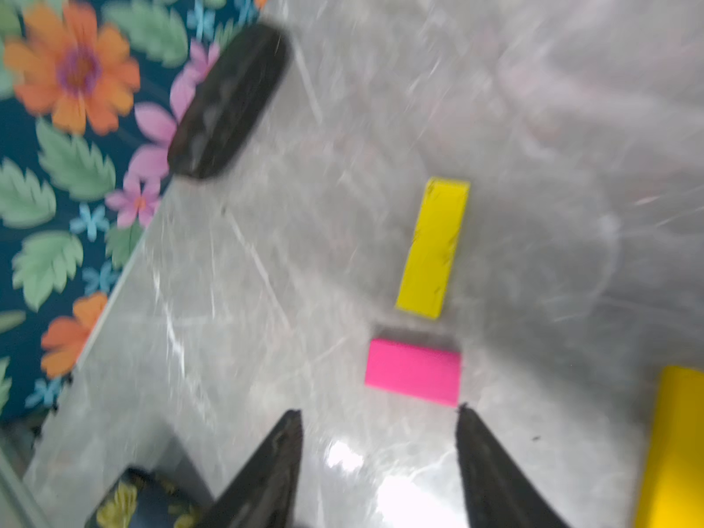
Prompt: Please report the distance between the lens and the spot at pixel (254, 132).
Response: I'd estimate 11.3 inches.

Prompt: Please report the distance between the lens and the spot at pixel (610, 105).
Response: I'd estimate 7.4 inches.

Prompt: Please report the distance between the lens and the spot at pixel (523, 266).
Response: I'd estimate 7.3 inches.

